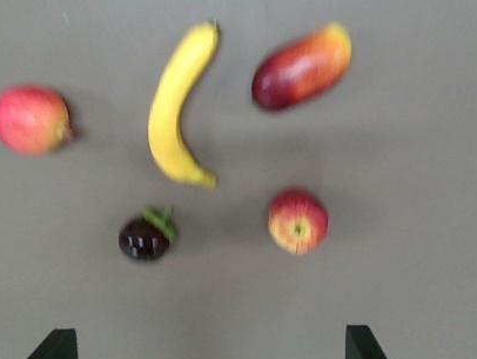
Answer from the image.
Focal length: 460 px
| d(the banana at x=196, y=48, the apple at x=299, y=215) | 22 cm |
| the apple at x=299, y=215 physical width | 7 cm |
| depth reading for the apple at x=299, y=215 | 52 cm |
